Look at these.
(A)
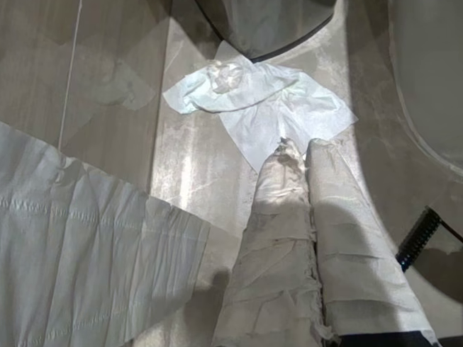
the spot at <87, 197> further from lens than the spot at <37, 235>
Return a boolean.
true
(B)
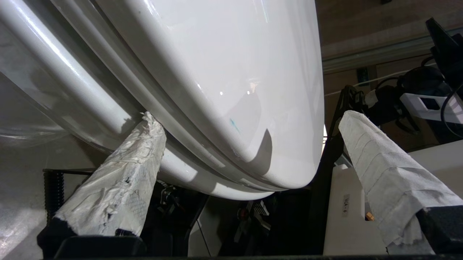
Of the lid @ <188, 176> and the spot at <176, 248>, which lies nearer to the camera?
That's the lid @ <188, 176>.
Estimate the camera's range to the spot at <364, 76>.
The spot at <364, 76> sits about 129.4 centimeters away.
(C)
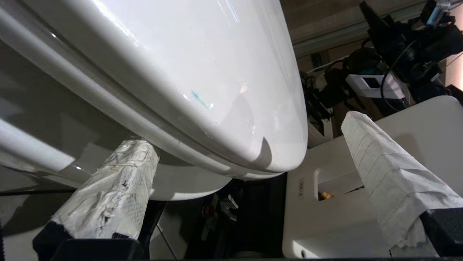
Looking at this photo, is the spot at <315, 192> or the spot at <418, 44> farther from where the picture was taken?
That would be the spot at <418, 44>.
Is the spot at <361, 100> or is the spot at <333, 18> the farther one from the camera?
I'd go with the spot at <333, 18>.
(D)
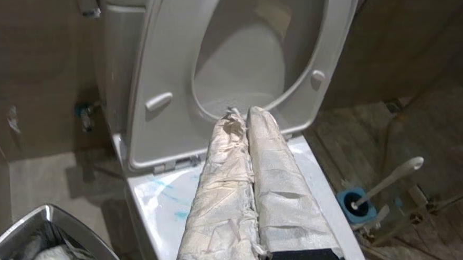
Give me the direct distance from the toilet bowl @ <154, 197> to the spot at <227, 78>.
Just about 24.9 centimeters.
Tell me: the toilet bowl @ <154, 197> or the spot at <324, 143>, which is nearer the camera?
The toilet bowl @ <154, 197> is nearer.
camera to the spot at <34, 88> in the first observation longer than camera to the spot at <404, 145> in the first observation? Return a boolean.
false
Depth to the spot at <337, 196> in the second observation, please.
39.7 centimeters from the camera.
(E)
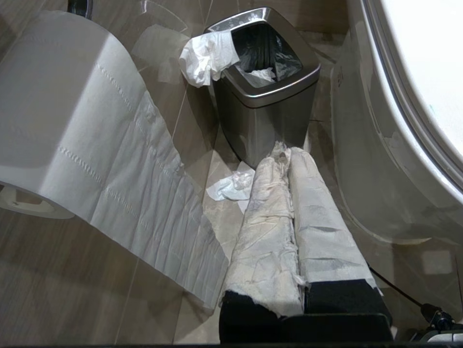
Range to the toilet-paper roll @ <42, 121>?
It's 15.7 centimeters away.
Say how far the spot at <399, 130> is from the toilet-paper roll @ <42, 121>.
It's about 36.5 centimeters.
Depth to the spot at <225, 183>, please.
Around 81.6 centimeters.
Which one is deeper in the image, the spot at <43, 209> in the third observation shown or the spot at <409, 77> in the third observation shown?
The spot at <409, 77> in the third observation shown, it's more distant.
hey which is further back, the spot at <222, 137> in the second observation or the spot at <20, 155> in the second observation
The spot at <20, 155> in the second observation is deeper.
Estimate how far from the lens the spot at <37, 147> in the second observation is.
It's 41.6 centimeters away.
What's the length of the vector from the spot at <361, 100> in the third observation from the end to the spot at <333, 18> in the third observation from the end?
About 86.4 centimeters.
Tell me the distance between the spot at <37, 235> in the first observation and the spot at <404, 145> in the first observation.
About 56.5 centimeters, straight-line.
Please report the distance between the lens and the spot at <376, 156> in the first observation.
64.2 centimeters, roughly.
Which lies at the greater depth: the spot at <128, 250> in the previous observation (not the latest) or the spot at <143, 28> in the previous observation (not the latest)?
It would be the spot at <128, 250> in the previous observation (not the latest).
